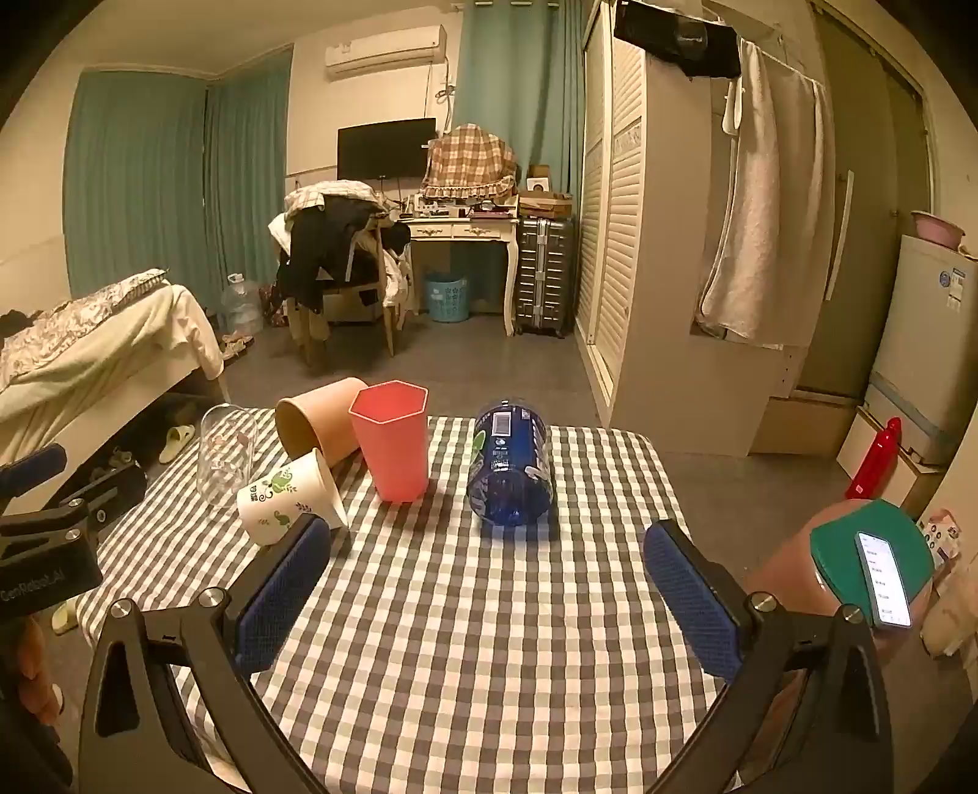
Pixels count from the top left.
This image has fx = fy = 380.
If you measured the blue plastic cup at pixel (x=511, y=465) with a tape, what would you get along its longest side (centimeters)?
=> 11.3
Estimate, in the real 3D scene, the distance from the pink hexagonal cup at pixel (x=393, y=440) to the white floral paper cup at pixel (x=288, y=498). Measure in centimeters.
=> 9.5
Could a parallel gripper set to 4 cm close around the blue plastic cup at pixel (x=511, y=465)?
=> no
Give an estimate of the distance between the checked table at pixel (x=489, y=611) and the brown paper cup at pixel (x=318, y=419). Measure in centimeters.
=> 21.7
